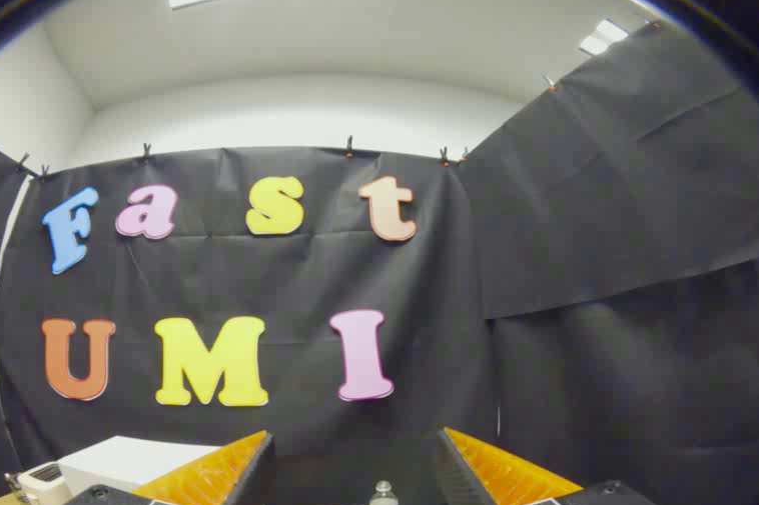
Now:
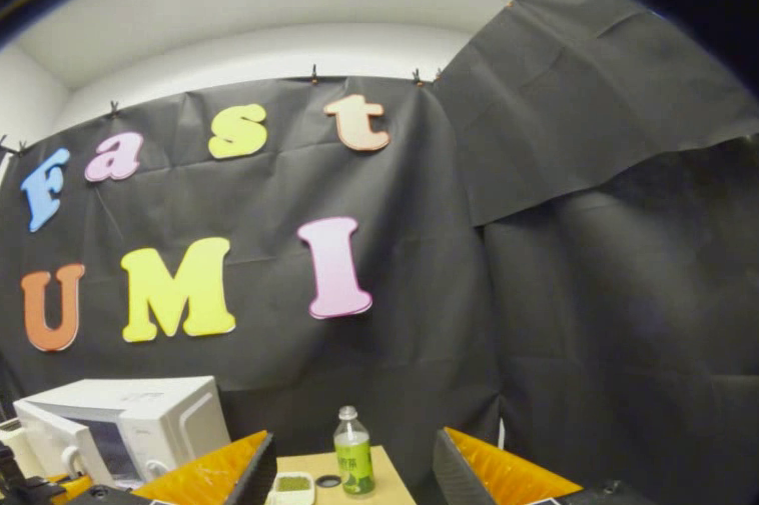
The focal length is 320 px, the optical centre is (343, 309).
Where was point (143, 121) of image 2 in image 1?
[178, 175]
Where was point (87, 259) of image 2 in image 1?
[118, 316]
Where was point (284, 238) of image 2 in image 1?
[317, 324]
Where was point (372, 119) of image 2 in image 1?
[402, 206]
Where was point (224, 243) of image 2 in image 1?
[259, 323]
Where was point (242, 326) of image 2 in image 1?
[275, 401]
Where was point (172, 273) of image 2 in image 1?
[208, 346]
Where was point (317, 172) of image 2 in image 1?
[349, 260]
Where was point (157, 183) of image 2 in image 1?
[193, 250]
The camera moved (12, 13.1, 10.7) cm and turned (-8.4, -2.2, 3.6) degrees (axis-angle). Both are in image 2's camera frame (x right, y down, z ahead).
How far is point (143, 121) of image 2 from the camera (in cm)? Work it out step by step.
Match in image 1: (178, 175)
Lens distortion: too large to triangulate
Estimated depth ≈ 78.8 cm
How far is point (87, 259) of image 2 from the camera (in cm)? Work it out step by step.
Match in image 1: (118, 316)
Lens distortion: too large to triangulate
Estimated depth ≈ 75.3 cm
